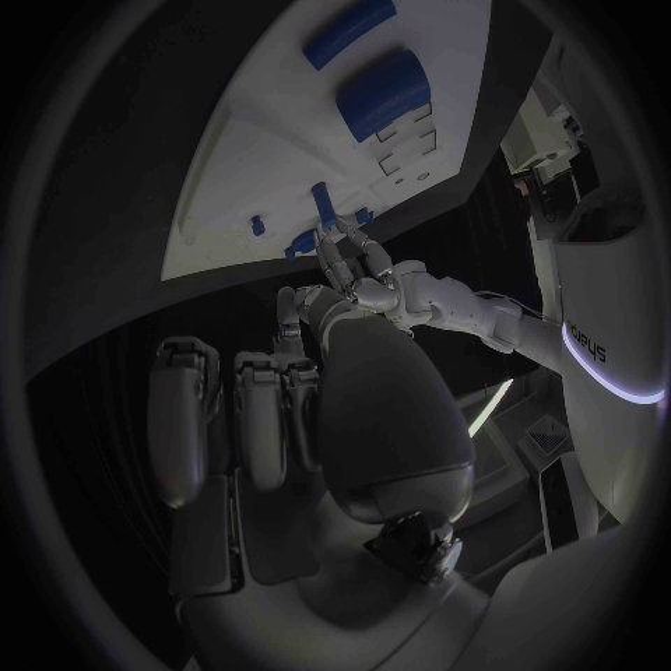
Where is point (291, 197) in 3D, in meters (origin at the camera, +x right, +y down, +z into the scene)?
(-0.042, -0.115, 0.176)

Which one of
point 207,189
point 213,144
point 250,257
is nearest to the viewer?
point 213,144

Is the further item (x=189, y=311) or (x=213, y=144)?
(x=189, y=311)

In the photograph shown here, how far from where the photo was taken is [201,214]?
0.406ft

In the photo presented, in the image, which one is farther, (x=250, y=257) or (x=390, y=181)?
(x=250, y=257)

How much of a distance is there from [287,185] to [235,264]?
202 millimetres

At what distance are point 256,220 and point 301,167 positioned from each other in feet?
0.219

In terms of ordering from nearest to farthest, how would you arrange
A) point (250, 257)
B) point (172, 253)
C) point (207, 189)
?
point (207, 189), point (172, 253), point (250, 257)

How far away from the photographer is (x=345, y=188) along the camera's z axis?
0.222m

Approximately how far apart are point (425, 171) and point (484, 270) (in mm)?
1294

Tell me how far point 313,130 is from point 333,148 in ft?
0.112

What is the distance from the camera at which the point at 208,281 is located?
11.99 inches

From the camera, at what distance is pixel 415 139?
0.451ft

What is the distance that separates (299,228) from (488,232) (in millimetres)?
1493

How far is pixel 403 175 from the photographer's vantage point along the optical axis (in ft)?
0.745

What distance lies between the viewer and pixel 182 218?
0.391 feet

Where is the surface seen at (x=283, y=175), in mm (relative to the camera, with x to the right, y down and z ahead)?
(-42, -110, 138)

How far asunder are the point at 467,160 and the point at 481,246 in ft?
4.097

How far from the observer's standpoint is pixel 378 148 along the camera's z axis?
0.484 feet

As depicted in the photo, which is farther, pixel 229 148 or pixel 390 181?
pixel 390 181

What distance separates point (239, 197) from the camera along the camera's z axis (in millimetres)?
134

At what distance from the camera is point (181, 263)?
18.8 cm

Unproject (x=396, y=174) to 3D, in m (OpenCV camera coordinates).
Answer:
(0.092, -0.181, 0.219)
